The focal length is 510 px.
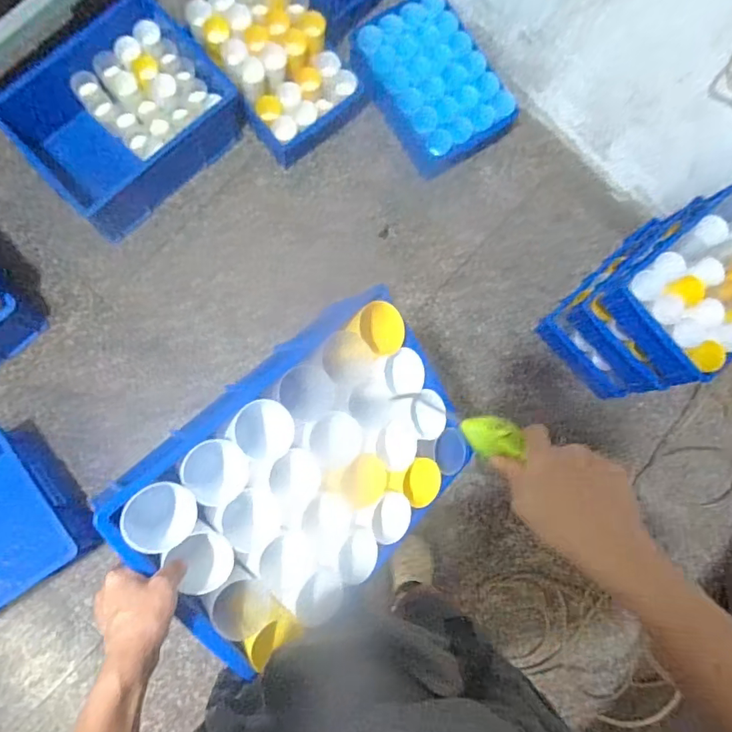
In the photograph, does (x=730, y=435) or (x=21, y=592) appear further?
(x=730, y=435)

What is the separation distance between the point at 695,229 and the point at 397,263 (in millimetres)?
650

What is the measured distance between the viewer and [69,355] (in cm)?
124.2

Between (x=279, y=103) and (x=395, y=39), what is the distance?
355 millimetres

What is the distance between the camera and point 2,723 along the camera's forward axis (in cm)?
104.4

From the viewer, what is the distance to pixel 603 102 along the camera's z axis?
140.4cm

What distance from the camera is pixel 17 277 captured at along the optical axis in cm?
125.9

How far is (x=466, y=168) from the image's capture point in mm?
1493

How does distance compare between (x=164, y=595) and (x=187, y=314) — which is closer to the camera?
(x=164, y=595)

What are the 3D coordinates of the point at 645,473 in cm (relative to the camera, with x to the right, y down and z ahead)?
(70.4, 28.0, 131.3)

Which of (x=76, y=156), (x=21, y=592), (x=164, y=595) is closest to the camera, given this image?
(x=164, y=595)

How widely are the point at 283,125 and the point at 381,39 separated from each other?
1.119 feet

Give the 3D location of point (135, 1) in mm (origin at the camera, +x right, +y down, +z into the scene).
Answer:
(-613, -943, 1435)

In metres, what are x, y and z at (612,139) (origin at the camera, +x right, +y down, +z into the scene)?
(0.627, -0.569, 1.433)

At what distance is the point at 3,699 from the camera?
1.057 meters

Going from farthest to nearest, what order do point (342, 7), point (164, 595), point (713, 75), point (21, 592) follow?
point (342, 7) > point (713, 75) > point (21, 592) > point (164, 595)

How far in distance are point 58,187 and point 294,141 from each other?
0.587 meters

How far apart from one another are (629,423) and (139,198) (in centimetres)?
137.1

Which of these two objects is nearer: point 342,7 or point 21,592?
point 21,592

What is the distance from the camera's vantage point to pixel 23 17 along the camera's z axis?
1.466 m

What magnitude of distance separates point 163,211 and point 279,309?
0.412 m

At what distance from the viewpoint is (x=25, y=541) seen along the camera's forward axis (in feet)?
3.578

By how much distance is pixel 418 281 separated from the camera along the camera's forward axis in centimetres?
138.2
